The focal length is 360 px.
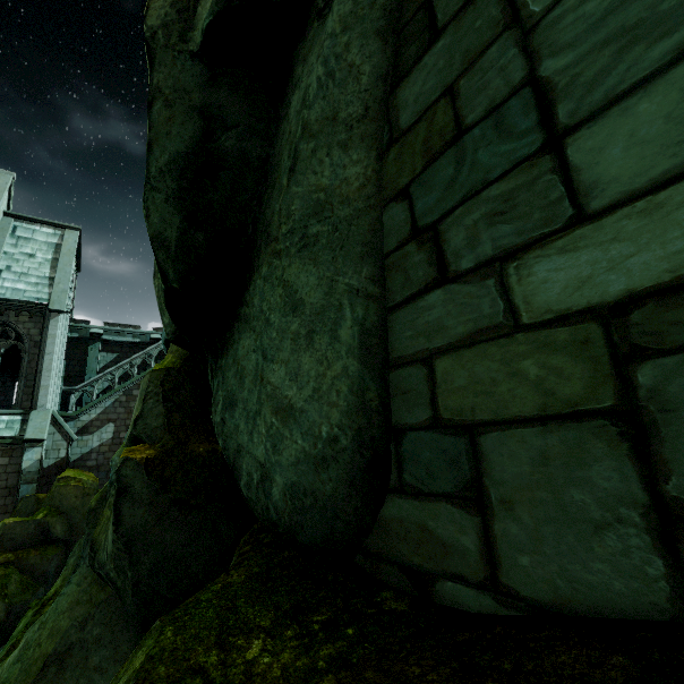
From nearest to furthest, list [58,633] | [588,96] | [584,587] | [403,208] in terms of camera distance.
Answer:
[584,587] < [588,96] < [403,208] < [58,633]

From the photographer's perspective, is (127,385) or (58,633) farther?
(127,385)

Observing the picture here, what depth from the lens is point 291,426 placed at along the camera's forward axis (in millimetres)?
3200

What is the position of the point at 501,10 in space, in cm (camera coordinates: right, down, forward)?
(95, -198, 217)

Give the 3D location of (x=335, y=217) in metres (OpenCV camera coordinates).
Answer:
(-0.06, -1.10, 3.21)

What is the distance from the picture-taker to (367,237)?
2.97 m

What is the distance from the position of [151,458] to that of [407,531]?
184 inches

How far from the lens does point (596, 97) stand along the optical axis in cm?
170

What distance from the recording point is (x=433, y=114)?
255 centimetres

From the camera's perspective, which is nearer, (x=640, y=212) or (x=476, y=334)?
(x=640, y=212)

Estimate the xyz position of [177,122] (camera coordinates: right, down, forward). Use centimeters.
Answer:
(-203, -270, 442)

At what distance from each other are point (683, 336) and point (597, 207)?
2.17 ft

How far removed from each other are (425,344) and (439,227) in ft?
2.58

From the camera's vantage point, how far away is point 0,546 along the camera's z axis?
12476mm

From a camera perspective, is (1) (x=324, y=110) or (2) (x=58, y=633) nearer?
(1) (x=324, y=110)

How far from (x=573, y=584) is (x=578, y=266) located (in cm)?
142

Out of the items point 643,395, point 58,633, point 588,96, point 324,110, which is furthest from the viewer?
point 58,633

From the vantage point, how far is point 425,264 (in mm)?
2489

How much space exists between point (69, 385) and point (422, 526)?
24796 millimetres

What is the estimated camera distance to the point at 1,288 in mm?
17624

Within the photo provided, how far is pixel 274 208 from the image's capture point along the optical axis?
381 cm

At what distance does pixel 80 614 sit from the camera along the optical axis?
5.82 m

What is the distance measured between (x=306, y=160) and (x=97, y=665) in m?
7.68
